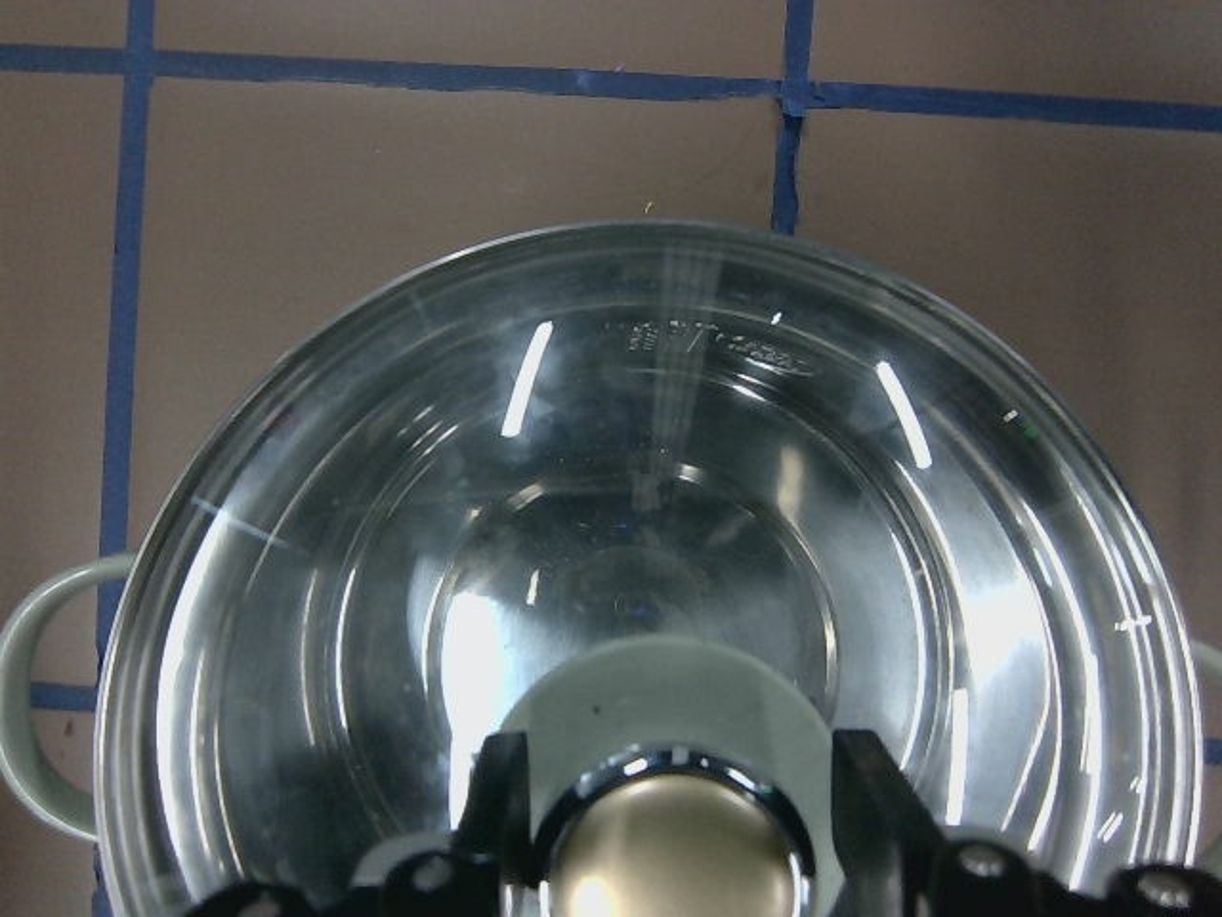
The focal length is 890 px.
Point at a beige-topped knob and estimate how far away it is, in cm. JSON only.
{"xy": [669, 874], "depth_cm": 13.9}
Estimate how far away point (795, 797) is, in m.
0.155
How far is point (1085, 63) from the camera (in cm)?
33.0
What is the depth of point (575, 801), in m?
0.143
